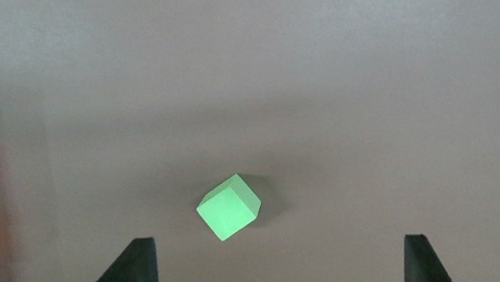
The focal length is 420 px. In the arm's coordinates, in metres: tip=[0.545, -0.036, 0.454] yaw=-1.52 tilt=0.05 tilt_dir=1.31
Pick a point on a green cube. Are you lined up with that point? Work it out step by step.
Green cube: pixel (228, 207)
Where the gripper would land: (313, 96)
Offset right in the picture ≈ -0.117 m
Offset up in the picture ≈ -0.143 m
Picture right, in the arm's axes = (cos(yaw), sin(yaw)) = (cos(-1.52), sin(-1.52)) = (0.051, -0.999)
Picture up, in the arm's axes = (-sin(yaw), cos(yaw)) = (0.999, 0.051)
Move = offset right × picture right + offset up × picture up = -0.117 × (0.051, -0.999) + (-0.143) × (0.999, 0.051) = (-0.149, 0.110) m
Goal = tip + move = (0.545, -0.036) + (-0.149, 0.110) = (0.396, 0.074) m
Length of the move = √((-0.149)² + 0.110²) = 0.185 m
Lined up (within 0.02 m)? 0.185 ≥ 0.02, so no
